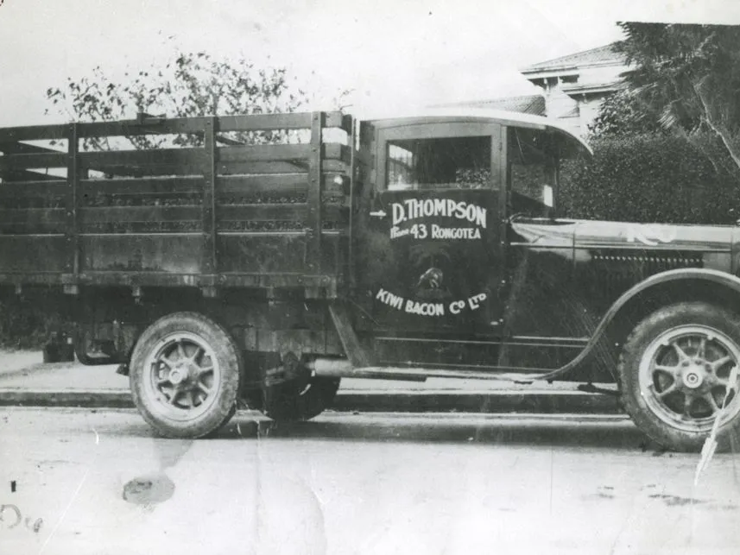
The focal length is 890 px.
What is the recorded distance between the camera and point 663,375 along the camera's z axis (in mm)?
5334

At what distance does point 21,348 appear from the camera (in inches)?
277

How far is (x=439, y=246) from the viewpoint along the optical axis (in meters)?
5.78

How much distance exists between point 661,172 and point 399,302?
2179mm

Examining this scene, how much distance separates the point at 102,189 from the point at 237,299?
49.1 inches

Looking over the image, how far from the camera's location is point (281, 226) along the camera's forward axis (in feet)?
19.9

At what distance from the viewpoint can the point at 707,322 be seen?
5.20 metres

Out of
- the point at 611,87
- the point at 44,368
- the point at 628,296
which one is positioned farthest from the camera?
the point at 44,368

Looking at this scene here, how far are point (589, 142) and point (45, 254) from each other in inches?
160

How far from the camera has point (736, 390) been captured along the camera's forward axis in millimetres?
5094

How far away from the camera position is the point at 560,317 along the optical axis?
18.8 feet

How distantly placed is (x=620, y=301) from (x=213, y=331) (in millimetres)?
2723

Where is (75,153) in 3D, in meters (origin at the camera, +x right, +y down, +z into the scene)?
(-2.11, -0.89, 6.35)

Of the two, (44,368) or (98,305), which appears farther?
(44,368)

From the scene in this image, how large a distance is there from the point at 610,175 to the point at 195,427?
3483 millimetres

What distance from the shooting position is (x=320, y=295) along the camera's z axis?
594 cm

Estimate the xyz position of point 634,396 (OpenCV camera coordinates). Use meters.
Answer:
(1.58, 0.71, 5.30)

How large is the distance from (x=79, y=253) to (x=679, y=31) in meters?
4.31

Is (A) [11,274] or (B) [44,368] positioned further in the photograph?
(B) [44,368]

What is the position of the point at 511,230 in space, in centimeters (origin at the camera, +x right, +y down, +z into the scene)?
(91, -30, 571)

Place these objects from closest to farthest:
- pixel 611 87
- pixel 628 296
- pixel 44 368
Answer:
pixel 628 296 < pixel 611 87 < pixel 44 368

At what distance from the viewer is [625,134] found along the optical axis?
6.61m

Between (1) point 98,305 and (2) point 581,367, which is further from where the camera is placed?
(1) point 98,305
